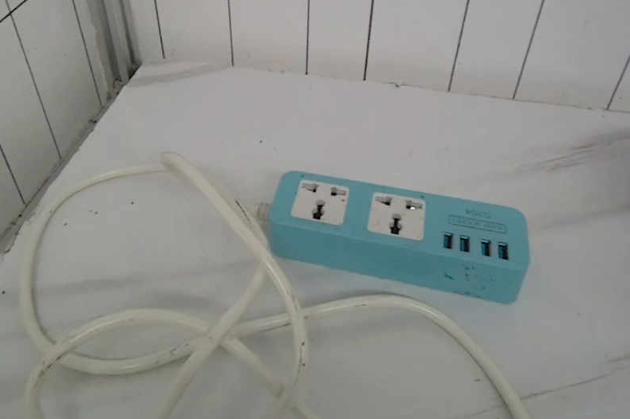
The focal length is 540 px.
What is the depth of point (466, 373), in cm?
29.5
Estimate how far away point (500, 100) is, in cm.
47.0
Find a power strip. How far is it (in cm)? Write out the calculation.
Position in the image: (453, 244)
Endpoints: (270, 208), (528, 259)
Size in the image = √((528 − 270)² + (259 − 208)²) = 263 px
Actual size ≈ 15.2 cm
Distance = focal length × actual size / size in the image = 540 × 15.2 / 263 = 31.2 cm
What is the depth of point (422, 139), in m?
0.438
